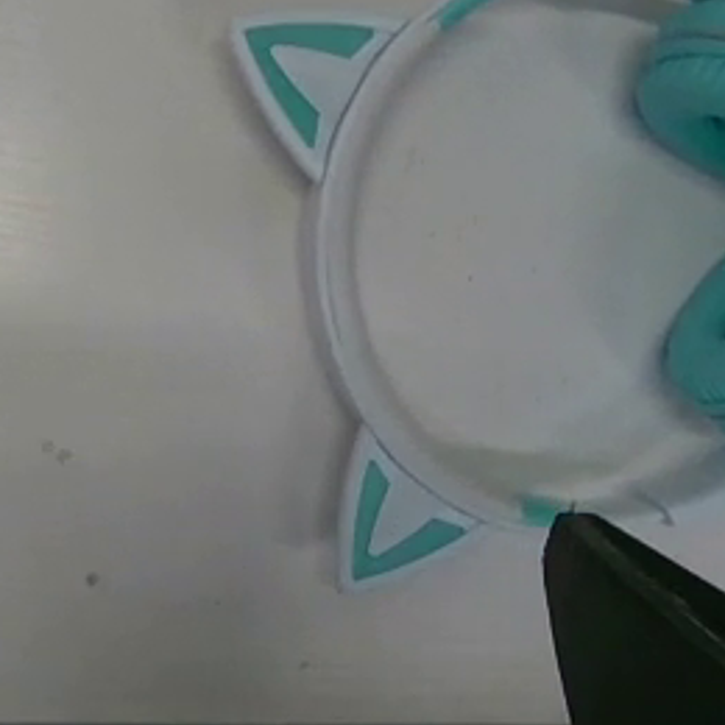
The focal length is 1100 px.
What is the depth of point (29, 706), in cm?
32.8
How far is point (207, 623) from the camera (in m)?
0.341
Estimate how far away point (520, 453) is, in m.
0.365
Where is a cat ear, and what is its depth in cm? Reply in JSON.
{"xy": [302, 65], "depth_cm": 31.0}
